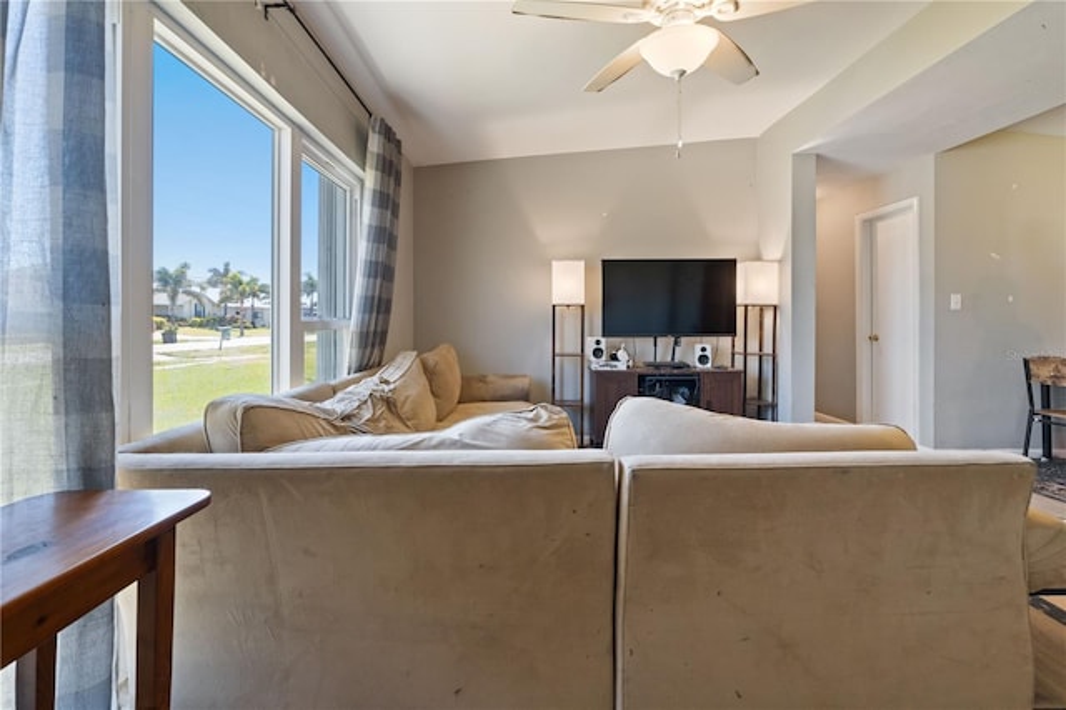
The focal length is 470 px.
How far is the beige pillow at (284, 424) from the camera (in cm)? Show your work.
Edge pixels: (204, 437), (348, 428)
Physical size ≈ 35.0 cm
Size in the image = √((348 − 204)² + (437 − 428)²) = 144 px
Depth = focal length × physical size ÷ size in the image = 470 × 35.0 ÷ 144 = 114.2 cm
